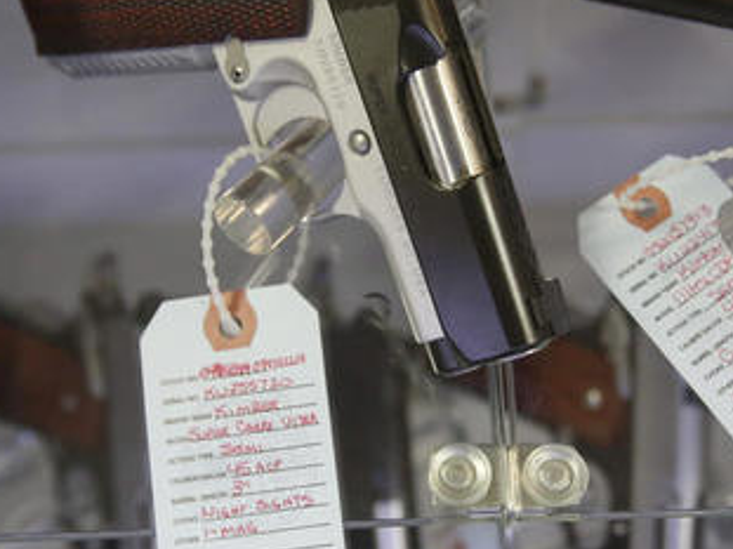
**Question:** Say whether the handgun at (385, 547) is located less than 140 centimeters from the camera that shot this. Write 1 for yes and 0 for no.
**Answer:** 1

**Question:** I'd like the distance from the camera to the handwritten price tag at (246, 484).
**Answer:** 52.8 centimeters

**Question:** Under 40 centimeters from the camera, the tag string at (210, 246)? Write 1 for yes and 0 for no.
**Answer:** 0

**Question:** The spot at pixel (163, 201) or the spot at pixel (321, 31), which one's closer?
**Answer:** the spot at pixel (321, 31)

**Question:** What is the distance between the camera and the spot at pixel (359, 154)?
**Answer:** 53.1 centimeters

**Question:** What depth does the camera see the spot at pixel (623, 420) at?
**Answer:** 59.5 centimeters

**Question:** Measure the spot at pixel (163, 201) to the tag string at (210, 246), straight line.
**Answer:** 12.0 centimeters

